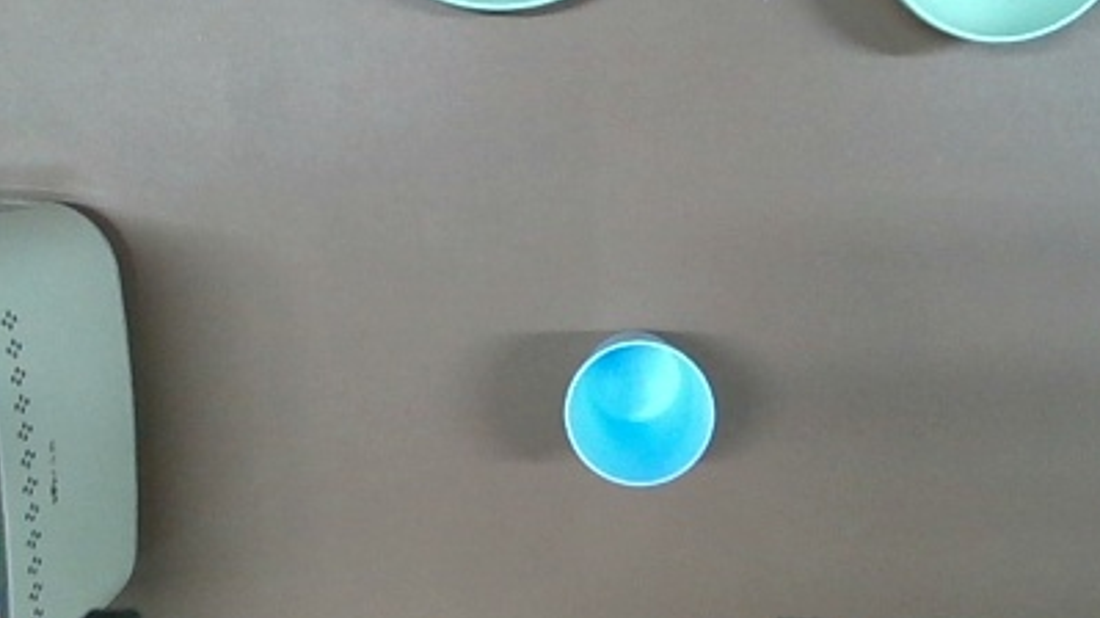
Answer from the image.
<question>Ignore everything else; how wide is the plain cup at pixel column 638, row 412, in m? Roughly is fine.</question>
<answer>Just about 0.08 m.</answer>
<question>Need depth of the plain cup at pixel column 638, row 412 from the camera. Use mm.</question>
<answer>Approximately 620 mm.</answer>
